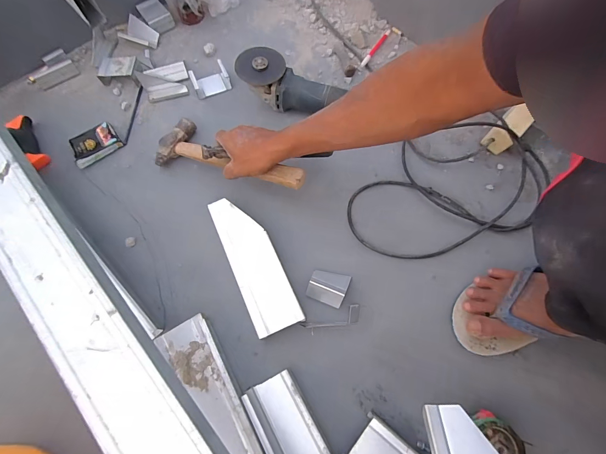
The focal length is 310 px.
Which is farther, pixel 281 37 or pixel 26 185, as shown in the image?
pixel 281 37

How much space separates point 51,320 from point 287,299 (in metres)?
0.288

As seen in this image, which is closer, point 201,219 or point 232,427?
point 232,427

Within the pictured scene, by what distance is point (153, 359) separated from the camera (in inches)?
12.80

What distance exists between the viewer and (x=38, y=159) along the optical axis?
592mm

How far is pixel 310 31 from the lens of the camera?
76.2 centimetres

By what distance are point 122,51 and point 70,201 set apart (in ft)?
1.273

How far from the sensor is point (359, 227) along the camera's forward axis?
555mm

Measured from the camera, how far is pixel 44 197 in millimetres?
392

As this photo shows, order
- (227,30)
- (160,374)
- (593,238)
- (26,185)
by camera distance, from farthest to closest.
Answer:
(227,30) → (26,185) → (160,374) → (593,238)

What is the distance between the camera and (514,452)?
395 millimetres

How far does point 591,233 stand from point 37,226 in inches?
20.37

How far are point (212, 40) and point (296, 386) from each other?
760 millimetres

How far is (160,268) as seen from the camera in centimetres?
54.3

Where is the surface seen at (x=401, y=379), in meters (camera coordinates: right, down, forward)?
(0.150, 0.231, 0.474)

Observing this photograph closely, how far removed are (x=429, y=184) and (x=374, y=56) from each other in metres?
0.345

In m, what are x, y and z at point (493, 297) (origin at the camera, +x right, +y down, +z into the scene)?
(0.296, 0.110, 0.486)

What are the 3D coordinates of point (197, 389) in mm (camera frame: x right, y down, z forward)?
(-149, 229, 439)

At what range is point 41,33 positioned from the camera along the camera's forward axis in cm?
66.0

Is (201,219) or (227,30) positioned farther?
(227,30)

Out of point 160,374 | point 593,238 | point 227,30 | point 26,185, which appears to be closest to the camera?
point 593,238

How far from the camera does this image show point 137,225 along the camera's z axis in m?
0.571

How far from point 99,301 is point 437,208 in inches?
20.99
